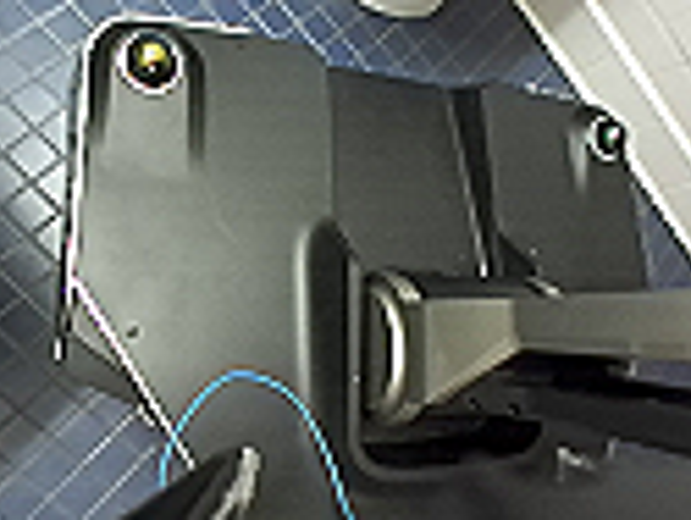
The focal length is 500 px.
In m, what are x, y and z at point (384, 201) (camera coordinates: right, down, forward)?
(0.040, -0.062, 0.538)

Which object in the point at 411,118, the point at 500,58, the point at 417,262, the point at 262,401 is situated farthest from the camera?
the point at 500,58

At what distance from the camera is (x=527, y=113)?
24.15 inches

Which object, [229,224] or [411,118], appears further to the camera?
[411,118]

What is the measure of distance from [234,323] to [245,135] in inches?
6.92

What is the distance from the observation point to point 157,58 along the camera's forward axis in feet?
1.379

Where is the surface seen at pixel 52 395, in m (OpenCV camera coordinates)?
(-0.384, 0.178, 0.615)

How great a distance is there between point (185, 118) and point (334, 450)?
1.032ft

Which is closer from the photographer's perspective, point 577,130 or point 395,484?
point 395,484

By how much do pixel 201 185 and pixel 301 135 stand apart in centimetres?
11.3

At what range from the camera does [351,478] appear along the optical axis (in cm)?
41.3

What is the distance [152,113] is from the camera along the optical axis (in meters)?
0.420

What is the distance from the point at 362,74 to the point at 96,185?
336mm

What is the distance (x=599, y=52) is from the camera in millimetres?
986

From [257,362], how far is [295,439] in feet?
0.238

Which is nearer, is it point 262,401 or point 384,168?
point 262,401

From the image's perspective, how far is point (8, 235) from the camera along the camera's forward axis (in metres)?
0.614

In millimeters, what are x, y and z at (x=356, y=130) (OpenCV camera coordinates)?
(11, -144, 557)

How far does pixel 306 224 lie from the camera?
461mm

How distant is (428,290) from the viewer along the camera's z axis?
1.370ft

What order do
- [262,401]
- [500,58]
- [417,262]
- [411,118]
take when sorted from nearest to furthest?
1. [262,401]
2. [417,262]
3. [411,118]
4. [500,58]

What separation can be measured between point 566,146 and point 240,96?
401mm

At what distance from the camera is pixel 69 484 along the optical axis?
61.4cm
